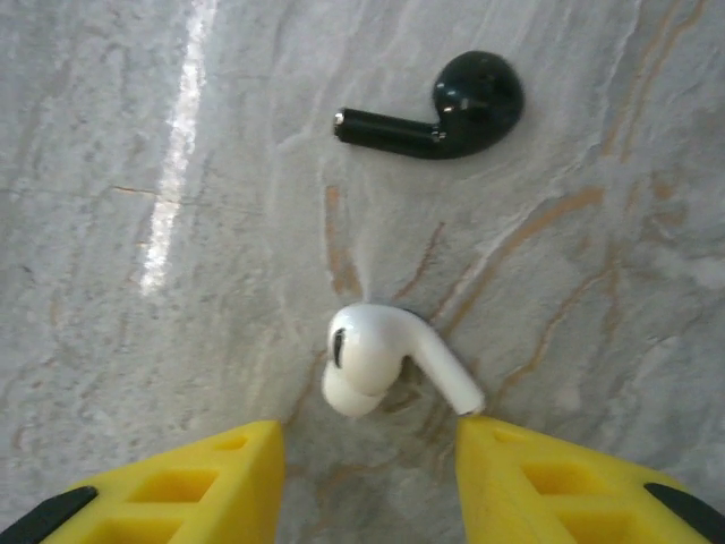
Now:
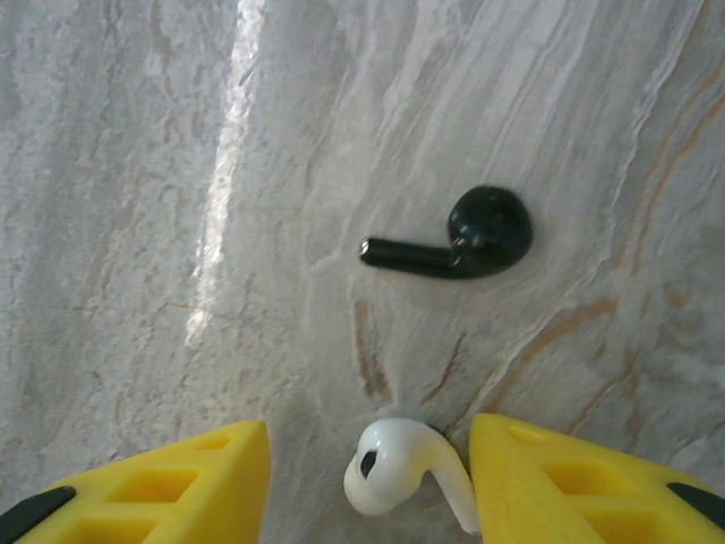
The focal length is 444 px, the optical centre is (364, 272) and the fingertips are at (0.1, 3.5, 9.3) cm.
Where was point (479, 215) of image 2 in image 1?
[469, 78]
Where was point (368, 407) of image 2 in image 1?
[336, 304]
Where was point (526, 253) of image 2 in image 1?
[514, 127]
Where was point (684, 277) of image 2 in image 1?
[673, 166]
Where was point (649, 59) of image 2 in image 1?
out of view
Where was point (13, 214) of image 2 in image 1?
out of view
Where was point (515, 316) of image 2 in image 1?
[498, 205]
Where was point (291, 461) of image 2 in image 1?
[250, 365]
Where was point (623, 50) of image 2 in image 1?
out of view
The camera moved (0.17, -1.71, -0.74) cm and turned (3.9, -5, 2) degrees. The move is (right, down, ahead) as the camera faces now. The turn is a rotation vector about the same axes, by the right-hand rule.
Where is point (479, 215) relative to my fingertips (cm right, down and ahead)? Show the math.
Same point in image 1: (469, 78)
Lens distortion: small
With the camera's turn undone = (469, 78) rotated by (-3.9, 5, -2) degrees = (501, 105)
Parallax in y = 105 - 215 = -110 px
Pixels from centre = 105 - 272 = -167 px
Depth = (focal length · move down - pixels from centre · move ahead) / parallax = (444 · (-1.71) - (-167) · (-0.74)) / (-110) = (-759.24 - 123.58) / (-110) = -882.82 / (-110) = 8.0 cm
Right of the camera = (x - centre x) · depth / focal length = (479 - 364) · 8.0 / 444 = 2.1 cm
Down from the camera = (y - centre y) · depth / focal length = (215 - 272) · 8.0 / 444 = -1.0 cm
From the fingertips = (right, down, depth) - fingertips = (2.1, -1.0, 8.0) - (0.1, 3.5, 9.3) = (2.0, -4.5, -1.3) cm
Between the fingers? no
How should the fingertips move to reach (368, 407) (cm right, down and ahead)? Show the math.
Same point in image 1: (336, 304)
Lens distortion: small
With the camera's turn undone = (336, 304) rotated by (-3.9, 5, -2) degrees = (376, 335)
Parallax in y = 335 - 407 = -72 px
Pixels from centre = 335 - 272 = 63 px
Depth = (focal length · move down - pixels from centre · move ahead) / parallax = (444 · (-1.71) - 63 · (-0.74)) / (-72) = (-759.24 - (-46.62)) / (-72) = -712.62 / (-72) = 9.9 cm
Right of the camera = (x - centre x) · depth / focal length = (368 - 364) · 9.9 / 444 = 0.1 cm
Down from the camera = (y - centre y) · depth / focal length = (407 - 272) · 9.9 / 444 = 3.0 cm
From the fingertips = (right, down, depth) - fingertips = (0.1, 3.0, 9.9) - (0.1, 3.5, 9.3) = (0.0, -0.5, 0.6) cm
Between the fingers? maybe
